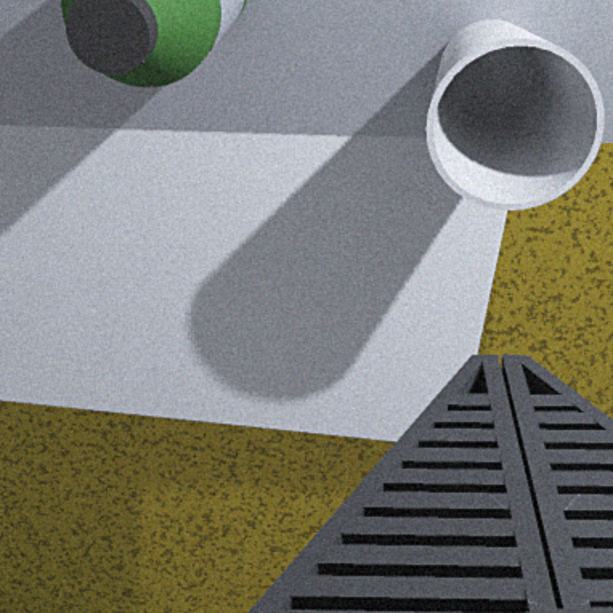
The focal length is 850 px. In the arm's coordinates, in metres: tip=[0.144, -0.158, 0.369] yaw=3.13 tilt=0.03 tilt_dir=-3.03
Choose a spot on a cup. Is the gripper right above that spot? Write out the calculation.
Cup: at (512, 117)
Going straight down, the gripper lands at: (422, 17)
Error right in the image: about 0.048 m
Error up in the image: about -0.049 m
Image right, in the arm's axes = (cos(yaw), sin(yaw)) = (cos(3.13), sin(3.13)) = (-1.000, 0.012)
Image up, in the arm's axes = (-sin(yaw), cos(yaw)) = (-0.012, -1.000)
Move = error right * image right + error up * image up = 0.048 * (-1.000, 0.012) + (-0.049) * (-0.012, -1.000) = (-0.047, 0.050) m
New position = tip + move = (0.144, -0.158) + (-0.047, 0.050) = (0.097, -0.108) m
Distance to move = sqrt((-0.047)^2 + 0.050^2) = 0.069 m
Lined up (within 0.02 m)? 0.069 >= 0.02, so no
